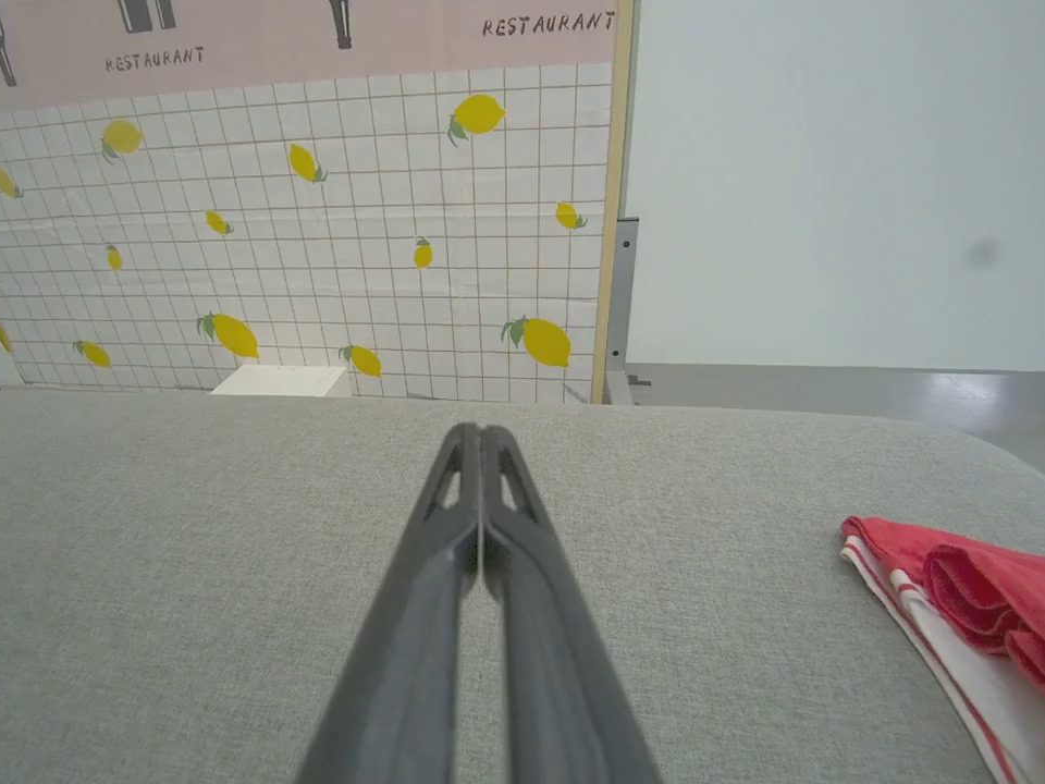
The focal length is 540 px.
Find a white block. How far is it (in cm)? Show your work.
Location: (259, 379)
Opposite edges: (226, 379), (349, 382)
Size in pixels = √((349 - 226)² + (382 - 379)²) = 123 px
Real size ≈ 23.9 cm
Depth = focal length × real size / size in pixels = 540 × 23.9 / 123 = 104.9 cm
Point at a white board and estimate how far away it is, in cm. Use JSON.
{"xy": [893, 183], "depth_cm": 86.4}
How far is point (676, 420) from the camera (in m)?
0.423
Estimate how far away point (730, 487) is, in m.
0.337
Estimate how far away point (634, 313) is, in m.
1.050
